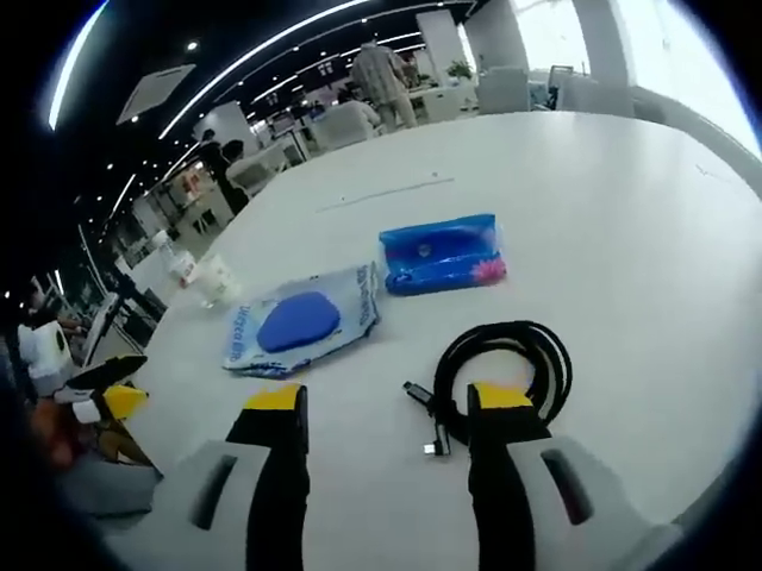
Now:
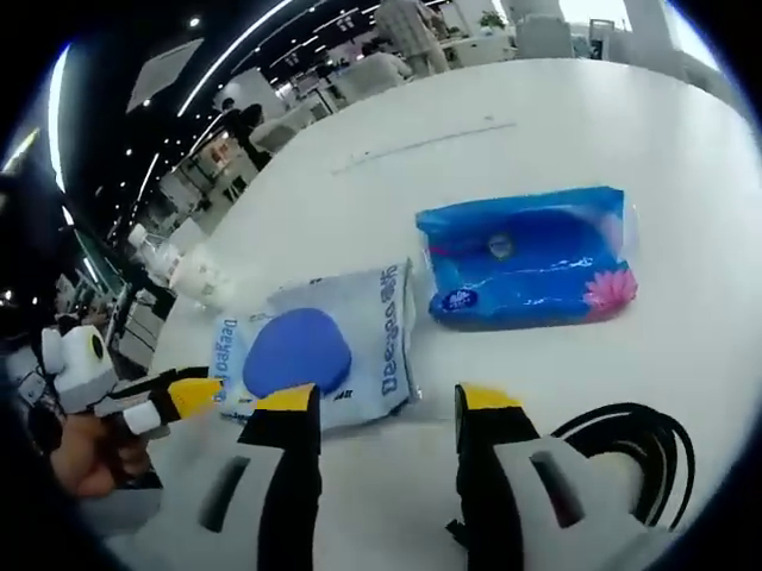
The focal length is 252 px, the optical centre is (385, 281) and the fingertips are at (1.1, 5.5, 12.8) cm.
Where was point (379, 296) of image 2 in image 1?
[356, 281]
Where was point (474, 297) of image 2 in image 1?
[410, 277]
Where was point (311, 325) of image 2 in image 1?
[311, 301]
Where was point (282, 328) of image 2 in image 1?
[289, 306]
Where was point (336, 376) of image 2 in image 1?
[329, 327]
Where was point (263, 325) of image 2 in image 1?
[274, 306]
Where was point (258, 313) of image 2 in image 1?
[268, 299]
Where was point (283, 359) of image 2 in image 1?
[292, 322]
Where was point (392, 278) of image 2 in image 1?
[364, 272]
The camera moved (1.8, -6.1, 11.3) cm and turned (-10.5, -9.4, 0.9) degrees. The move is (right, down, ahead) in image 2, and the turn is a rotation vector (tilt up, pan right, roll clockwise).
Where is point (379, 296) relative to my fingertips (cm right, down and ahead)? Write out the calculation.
Match in image 1: (356, 281)
Lens distortion: small
Without the rotation = (356, 281) rotated by (10.5, 9.4, -0.9) degrees = (397, 234)
Shift in y = 234 - 296 = -62 px
Pixels from centre = 234 - 281 = -47 px
Depth = (focal length × move down - pixels from centre × move ahead) / shift = (252 × (-6.1) - (-47) × 11.3) / (-62) = (-1537.2 - (-531.1)) / (-62) = -1006.1 / (-62) = 16.2 cm
Right of the camera = (x - centre x) × depth / focal length = (379 - 385) × 16.2 / 252 = -0.4 cm
Down from the camera = (y - centre y) × depth / focal length = (296 - 281) × 16.2 / 252 = 1.0 cm
Offset = (right, down, depth) - fingertips = (-0.4, 1.0, 16.2) - (1.1, 5.5, 12.8) = (-1.5, -4.5, 3.4) cm
Between the fingers? no
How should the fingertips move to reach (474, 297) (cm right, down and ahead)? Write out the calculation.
Match in image 1: (410, 277)
Lens distortion: small
Without the rotation = (410, 277) rotated by (10.5, 9.4, -0.9) degrees = (453, 228)
Shift in y = 228 - 297 = -69 px
Pixels from centre = 228 - 281 = -53 px
Depth = (focal length × move down - pixels from centre × move ahead) / shift = (252 × (-6.1) - (-53) × 11.3) / (-69) = (-1537.2 - (-598.9)) / (-69) = -938.3 / (-69) = 13.6 cm
Right of the camera ≈ 5.0 cm
Down from the camera ≈ 0.9 cm
Offset = (right, down, depth) - fingertips = (5.0, 0.9, 13.6) - (1.1, 5.5, 12.8) = (3.9, -4.6, 0.8) cm
Between the fingers? no
